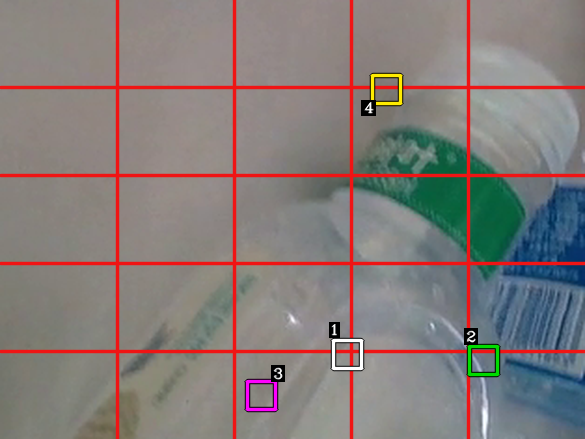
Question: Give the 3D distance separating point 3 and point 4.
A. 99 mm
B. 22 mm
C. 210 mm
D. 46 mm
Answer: A

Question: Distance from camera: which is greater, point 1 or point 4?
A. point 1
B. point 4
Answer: B

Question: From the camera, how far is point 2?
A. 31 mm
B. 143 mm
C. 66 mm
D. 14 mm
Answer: B

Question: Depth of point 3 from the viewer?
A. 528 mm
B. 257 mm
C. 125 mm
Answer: C

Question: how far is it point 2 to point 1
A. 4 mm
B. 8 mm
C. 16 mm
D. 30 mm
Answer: D

